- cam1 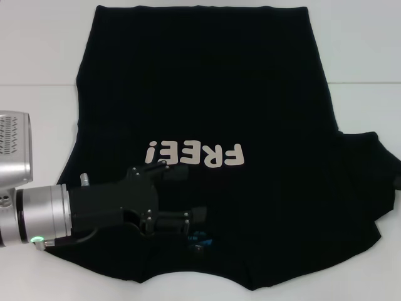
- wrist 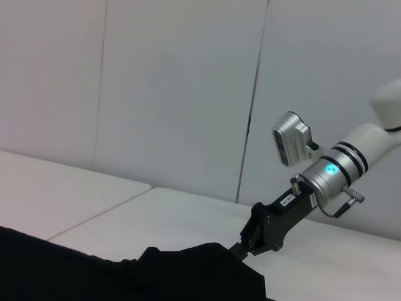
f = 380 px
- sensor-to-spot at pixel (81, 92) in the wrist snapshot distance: 94.8 centimetres
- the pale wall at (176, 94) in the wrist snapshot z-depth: 87.7 centimetres
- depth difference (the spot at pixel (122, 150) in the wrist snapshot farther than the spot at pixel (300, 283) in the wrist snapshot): 41.0 centimetres
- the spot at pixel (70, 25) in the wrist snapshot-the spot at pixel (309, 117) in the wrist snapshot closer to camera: The spot at pixel (309, 117) in the wrist snapshot
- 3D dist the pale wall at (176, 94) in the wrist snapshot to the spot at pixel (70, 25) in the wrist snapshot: 31.3 centimetres
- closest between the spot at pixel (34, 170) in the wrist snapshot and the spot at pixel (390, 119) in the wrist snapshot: The spot at pixel (390, 119) in the wrist snapshot
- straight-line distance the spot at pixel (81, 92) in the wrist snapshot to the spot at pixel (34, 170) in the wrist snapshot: 21.9 centimetres
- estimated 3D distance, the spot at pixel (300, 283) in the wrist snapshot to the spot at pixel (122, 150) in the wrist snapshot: 55.7 centimetres
